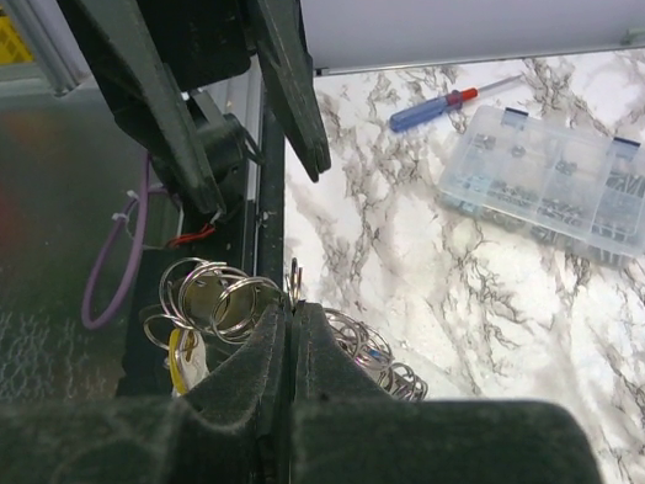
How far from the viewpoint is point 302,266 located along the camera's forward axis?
50.8 centimetres

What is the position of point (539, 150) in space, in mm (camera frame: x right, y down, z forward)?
(243, -102, 540)

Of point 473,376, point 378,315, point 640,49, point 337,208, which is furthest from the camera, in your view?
point 640,49

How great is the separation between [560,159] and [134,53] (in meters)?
0.49

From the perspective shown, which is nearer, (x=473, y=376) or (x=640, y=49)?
(x=473, y=376)

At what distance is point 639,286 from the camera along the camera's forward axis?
1.514ft

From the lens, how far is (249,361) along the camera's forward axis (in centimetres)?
9.5

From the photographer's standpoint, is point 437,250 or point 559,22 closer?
point 437,250

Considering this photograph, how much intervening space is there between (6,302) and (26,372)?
9.4cm

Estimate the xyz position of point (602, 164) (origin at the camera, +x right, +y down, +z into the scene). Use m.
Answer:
(0.289, -0.080, 0.496)

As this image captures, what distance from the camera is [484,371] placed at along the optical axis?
1.404 ft

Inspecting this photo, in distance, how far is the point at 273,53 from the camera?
151mm

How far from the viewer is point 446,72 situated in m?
0.67

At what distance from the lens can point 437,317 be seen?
18.18 inches

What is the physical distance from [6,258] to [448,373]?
1.634ft

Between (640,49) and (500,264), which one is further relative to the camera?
(640,49)

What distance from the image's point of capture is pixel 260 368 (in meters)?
0.09

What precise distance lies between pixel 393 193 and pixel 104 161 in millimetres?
372

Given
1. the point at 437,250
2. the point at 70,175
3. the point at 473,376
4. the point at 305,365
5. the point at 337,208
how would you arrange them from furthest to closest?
the point at 70,175 → the point at 337,208 → the point at 437,250 → the point at 473,376 → the point at 305,365

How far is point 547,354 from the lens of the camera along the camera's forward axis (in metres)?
0.43

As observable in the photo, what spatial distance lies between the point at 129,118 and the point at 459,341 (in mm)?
357

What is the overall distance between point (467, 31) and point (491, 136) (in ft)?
0.75

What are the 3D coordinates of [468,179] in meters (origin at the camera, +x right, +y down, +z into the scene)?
(0.156, -0.067, 0.518)
